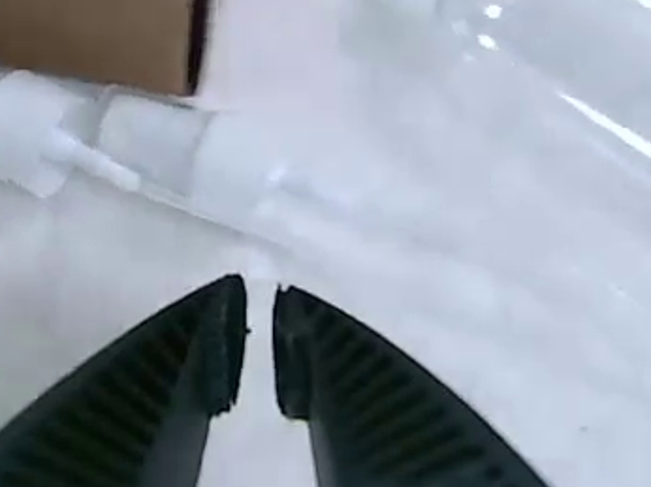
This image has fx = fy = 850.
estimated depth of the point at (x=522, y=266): 8.3 inches
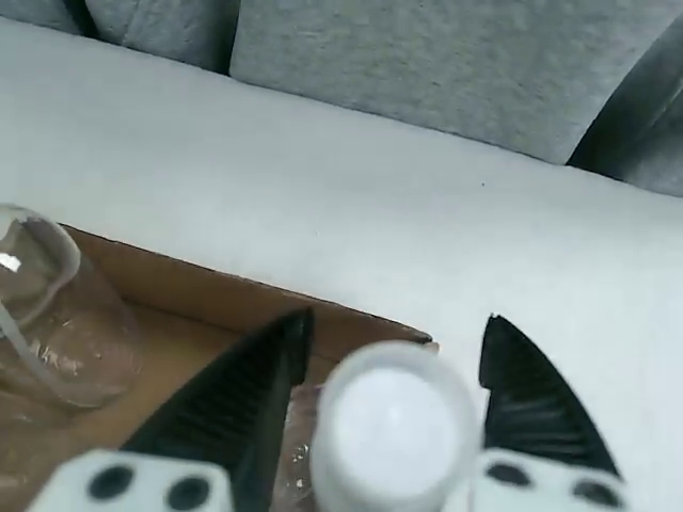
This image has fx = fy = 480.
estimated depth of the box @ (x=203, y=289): 7.3 inches
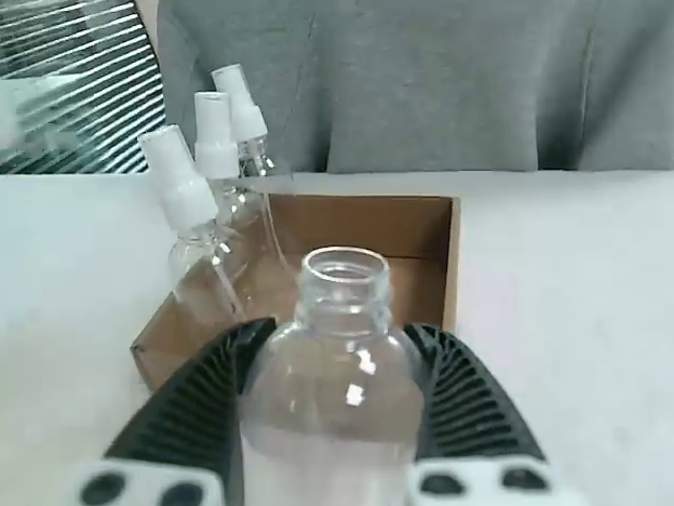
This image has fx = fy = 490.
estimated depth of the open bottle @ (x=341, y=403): 4.1 inches
